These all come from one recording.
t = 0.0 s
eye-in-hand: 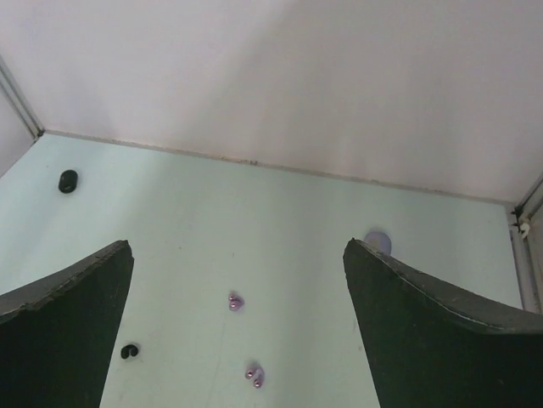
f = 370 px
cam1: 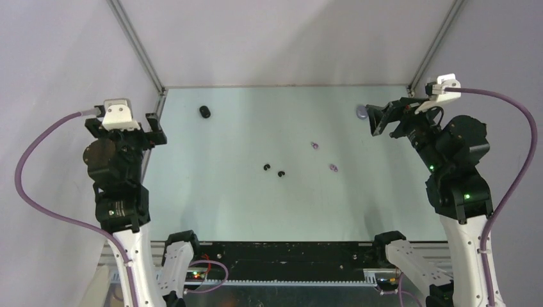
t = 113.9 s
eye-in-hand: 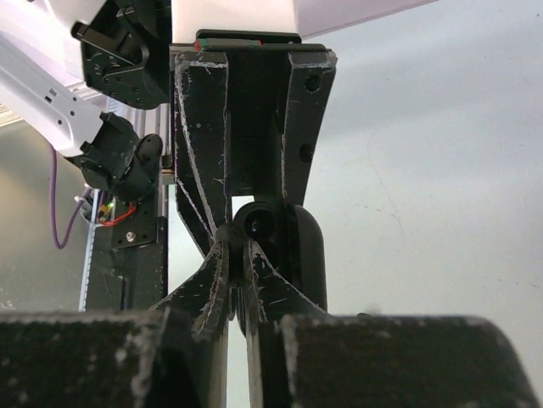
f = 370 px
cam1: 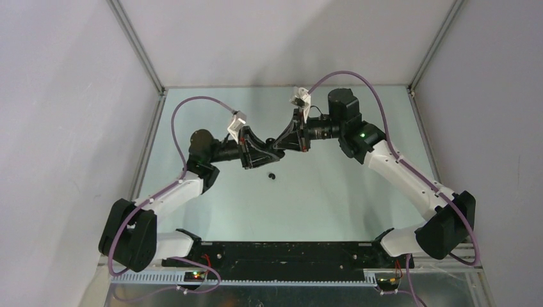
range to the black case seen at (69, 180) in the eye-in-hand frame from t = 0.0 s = 785 millimeters
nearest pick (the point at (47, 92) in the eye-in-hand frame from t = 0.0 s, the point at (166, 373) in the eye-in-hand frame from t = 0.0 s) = the point at (166, 373) in the eye-in-hand frame from t = 0.0 s
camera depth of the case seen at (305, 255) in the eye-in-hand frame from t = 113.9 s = 149 millimeters
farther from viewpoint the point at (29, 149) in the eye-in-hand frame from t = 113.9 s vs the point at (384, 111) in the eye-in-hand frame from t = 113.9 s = the point at (29, 149) in the eye-in-hand frame from t = 113.9 s
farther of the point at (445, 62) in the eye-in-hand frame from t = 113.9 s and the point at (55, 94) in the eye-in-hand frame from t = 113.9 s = the point at (445, 62) in the eye-in-hand frame from t = 113.9 s
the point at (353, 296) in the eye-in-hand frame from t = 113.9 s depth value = 433 millimeters
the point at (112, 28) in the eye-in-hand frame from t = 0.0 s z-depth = 679 millimeters
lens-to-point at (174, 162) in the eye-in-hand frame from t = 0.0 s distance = 841 millimeters
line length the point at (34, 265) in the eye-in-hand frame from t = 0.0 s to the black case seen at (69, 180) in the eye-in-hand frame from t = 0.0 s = 210 millimeters
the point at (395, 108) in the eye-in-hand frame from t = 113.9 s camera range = 546 millimeters
